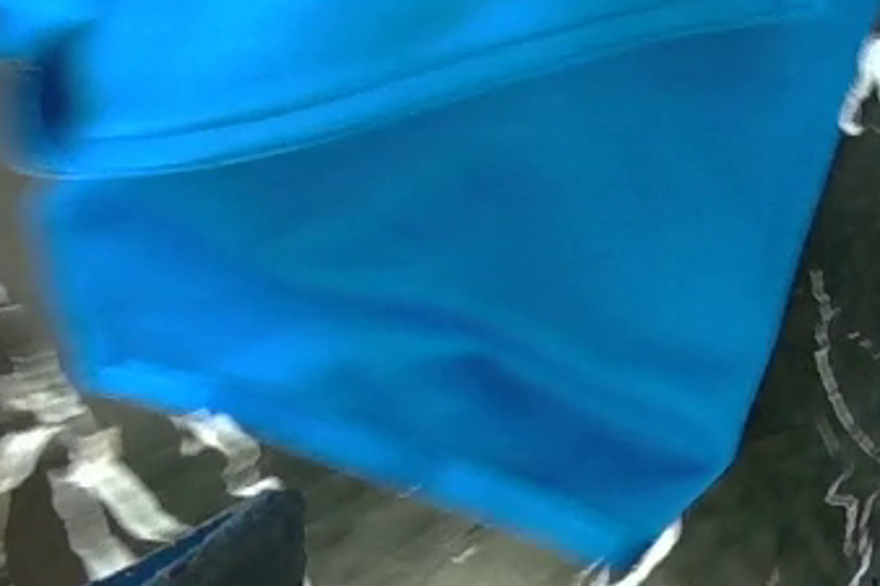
distance from fingertips to the darker blue cloth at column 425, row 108 = 6.8 cm
